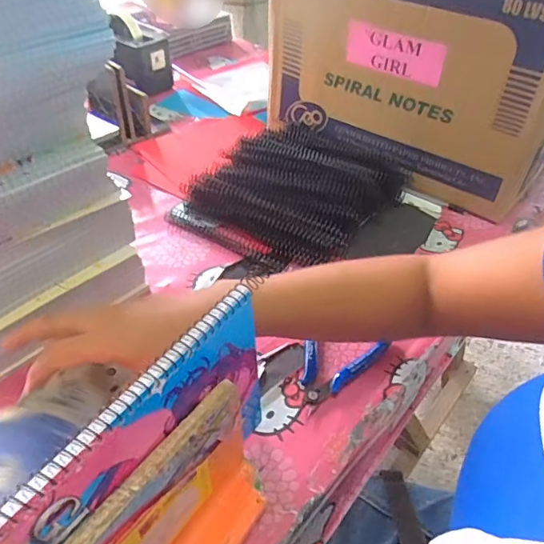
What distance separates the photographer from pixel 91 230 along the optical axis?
1.508 feet

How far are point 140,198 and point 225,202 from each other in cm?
13.5

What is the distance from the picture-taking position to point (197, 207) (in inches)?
24.63

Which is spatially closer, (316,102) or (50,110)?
(50,110)

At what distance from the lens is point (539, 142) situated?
0.57m

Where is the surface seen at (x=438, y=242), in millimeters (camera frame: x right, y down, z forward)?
(211, -37, 603)

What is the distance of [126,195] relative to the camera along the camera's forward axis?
18.54 inches

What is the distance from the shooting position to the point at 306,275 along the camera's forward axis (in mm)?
393

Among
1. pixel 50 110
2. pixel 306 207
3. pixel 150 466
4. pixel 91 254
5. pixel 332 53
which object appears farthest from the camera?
pixel 332 53

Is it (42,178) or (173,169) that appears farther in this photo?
(173,169)

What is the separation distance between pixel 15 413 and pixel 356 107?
0.56 metres

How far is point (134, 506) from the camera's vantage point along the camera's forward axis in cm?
26.6

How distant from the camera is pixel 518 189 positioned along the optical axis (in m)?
0.61

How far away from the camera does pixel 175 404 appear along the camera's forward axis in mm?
290

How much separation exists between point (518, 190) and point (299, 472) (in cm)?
45.6

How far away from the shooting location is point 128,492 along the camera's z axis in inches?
10.42

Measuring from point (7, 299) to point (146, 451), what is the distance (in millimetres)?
223

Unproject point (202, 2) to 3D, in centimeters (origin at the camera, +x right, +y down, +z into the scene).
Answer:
(-30.6, -119.8, 218.0)

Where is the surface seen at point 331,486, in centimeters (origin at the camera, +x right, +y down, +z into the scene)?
(4.7, 16.7, 37.6)

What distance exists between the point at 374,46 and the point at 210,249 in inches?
13.31

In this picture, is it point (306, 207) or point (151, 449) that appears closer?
point (151, 449)

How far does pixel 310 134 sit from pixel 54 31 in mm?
436

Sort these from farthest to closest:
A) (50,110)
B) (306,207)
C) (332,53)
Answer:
(332,53), (306,207), (50,110)
